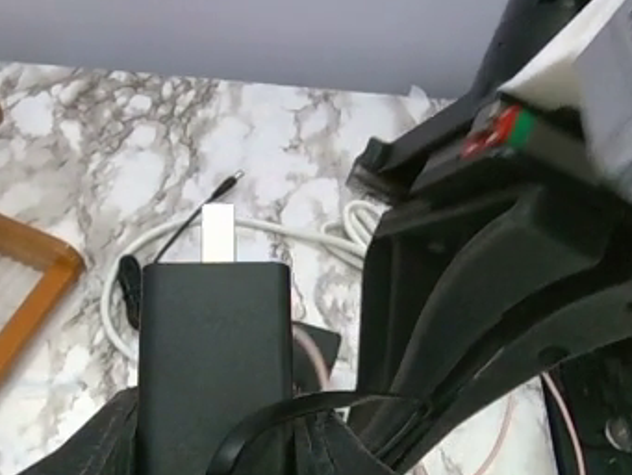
Operator: Which object has the greater depth, point 479,186 or point 19,466?
Robot: point 19,466
Operator: Which object has the greater depth, point 191,0 or point 63,388?
Robot: point 191,0
Operator: Which object has the greater depth, point 86,54 or point 125,423?
Robot: point 86,54
Operator: Depth of point 308,232 from the viewer? I need it in metres.
Robot: 0.61
